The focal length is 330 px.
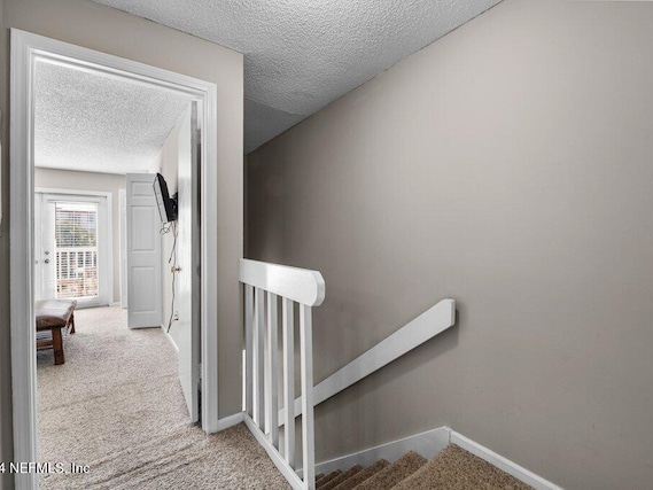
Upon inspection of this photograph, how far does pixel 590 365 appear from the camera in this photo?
125 centimetres

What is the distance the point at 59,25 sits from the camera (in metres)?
1.43

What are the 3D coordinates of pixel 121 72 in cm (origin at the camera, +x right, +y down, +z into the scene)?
(-98, -83, 157)

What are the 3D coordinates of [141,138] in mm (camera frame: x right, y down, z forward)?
(-2101, -1214, 3726)

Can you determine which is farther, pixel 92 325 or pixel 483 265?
pixel 92 325

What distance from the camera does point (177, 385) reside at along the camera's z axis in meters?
2.56

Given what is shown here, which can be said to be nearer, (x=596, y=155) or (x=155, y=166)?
(x=596, y=155)

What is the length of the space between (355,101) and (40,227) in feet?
17.8

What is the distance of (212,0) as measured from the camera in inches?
58.6

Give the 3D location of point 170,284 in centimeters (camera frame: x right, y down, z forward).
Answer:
(-183, 46, 385)

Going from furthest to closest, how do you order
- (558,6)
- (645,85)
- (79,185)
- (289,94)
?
1. (79,185)
2. (289,94)
3. (558,6)
4. (645,85)

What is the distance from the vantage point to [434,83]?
5.97 feet

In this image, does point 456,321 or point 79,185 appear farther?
point 79,185

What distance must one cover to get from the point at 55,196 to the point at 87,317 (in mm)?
2034

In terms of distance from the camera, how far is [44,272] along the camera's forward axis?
5.21 meters

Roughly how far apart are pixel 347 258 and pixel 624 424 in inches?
67.8

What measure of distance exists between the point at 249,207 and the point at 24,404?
10.5ft

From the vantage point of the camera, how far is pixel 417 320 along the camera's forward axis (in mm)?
1840

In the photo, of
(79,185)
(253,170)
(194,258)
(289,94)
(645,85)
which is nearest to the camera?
(645,85)

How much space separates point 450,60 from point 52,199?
20.0 feet

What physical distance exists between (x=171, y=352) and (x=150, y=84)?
8.68 ft

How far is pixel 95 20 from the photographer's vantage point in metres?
1.51

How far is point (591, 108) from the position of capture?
125 cm
